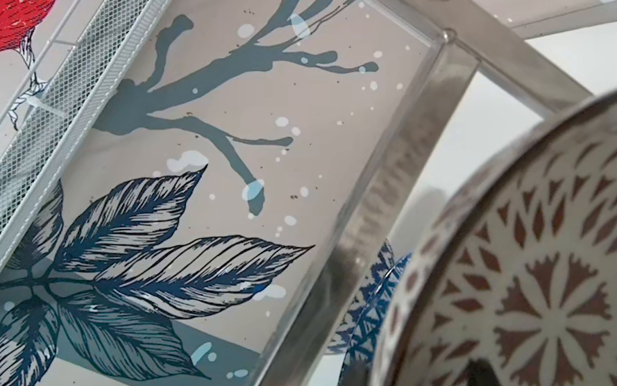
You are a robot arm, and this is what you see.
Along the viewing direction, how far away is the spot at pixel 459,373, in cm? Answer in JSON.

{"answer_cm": 11}

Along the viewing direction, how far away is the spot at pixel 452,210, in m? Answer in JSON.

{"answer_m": 0.08}

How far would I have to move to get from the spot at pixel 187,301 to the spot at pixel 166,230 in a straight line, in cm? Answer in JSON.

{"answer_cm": 9}

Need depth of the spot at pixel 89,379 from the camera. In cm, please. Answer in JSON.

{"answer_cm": 65}

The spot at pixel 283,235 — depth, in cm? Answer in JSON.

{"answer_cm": 64}

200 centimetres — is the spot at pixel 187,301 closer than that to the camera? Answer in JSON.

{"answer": true}

